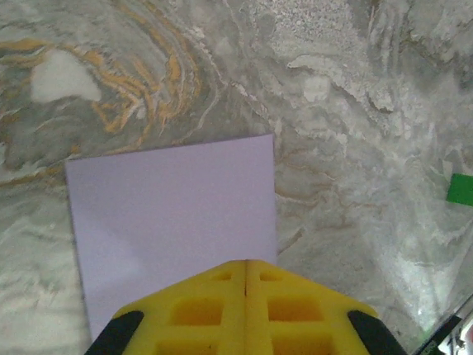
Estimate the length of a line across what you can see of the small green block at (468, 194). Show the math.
True size ≈ 3.1 cm
Edges: (466, 205), (472, 176)
Apparent size = √((472 - 466)² + (205 - 176)²) = 30 px
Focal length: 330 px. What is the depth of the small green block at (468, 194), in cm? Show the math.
Distance from the camera = focal length · true size / apparent size = 330 · 3.1 / 30 = 34.1 cm
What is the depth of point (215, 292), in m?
0.07
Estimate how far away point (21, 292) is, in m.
0.11
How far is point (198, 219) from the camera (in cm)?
15.3
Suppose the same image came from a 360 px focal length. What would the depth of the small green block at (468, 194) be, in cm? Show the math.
Distance from the camera = focal length · true size / apparent size = 360 · 3.1 / 30 = 37.2 cm
